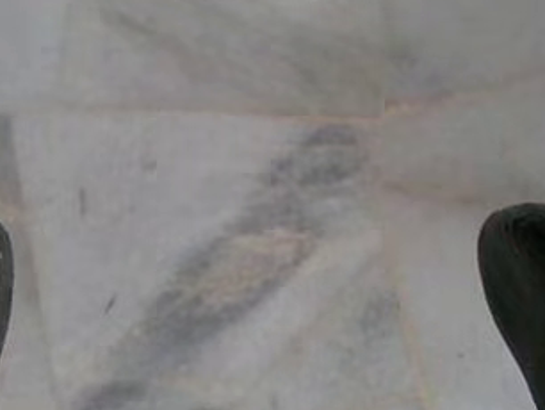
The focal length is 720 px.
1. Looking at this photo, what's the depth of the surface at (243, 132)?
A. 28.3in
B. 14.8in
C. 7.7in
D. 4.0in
A. 28.3in
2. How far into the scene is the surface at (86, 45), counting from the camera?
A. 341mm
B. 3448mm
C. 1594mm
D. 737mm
D. 737mm
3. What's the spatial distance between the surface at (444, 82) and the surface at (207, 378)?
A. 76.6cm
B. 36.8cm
B. 36.8cm
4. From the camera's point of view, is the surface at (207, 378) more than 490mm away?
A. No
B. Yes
B. Yes
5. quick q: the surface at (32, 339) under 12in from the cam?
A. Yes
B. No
B. No
